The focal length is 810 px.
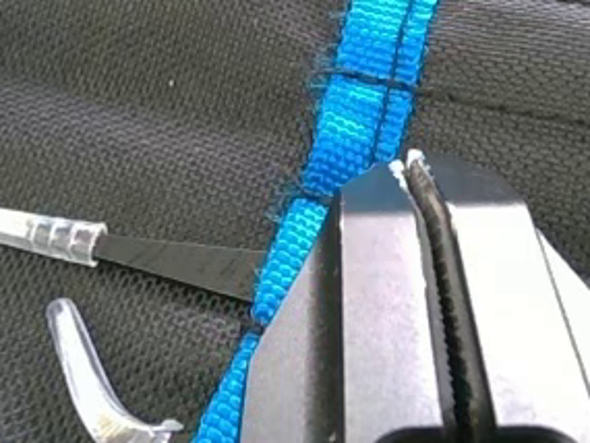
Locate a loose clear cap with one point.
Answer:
(104, 394)

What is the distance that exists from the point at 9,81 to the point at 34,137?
1.0 centimetres

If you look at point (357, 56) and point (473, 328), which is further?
point (357, 56)

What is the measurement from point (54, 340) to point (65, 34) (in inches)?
1.73

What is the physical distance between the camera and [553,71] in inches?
4.21

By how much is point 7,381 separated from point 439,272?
0.172ft

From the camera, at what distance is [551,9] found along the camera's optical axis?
111 millimetres

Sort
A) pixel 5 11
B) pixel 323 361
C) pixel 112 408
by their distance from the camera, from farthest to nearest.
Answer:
pixel 5 11 > pixel 112 408 > pixel 323 361

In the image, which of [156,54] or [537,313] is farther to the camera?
[156,54]

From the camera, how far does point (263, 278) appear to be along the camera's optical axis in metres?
0.098

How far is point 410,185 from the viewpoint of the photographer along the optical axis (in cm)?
9.3

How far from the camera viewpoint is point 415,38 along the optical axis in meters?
0.109

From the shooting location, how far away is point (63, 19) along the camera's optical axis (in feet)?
0.377

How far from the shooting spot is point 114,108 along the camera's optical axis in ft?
0.360

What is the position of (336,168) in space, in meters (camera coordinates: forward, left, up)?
(0.104, -0.005, 0.007)

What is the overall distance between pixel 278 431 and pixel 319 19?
67 mm

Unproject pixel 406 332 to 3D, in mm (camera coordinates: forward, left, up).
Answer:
(66, -9, -9)

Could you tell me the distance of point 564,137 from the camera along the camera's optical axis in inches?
4.09
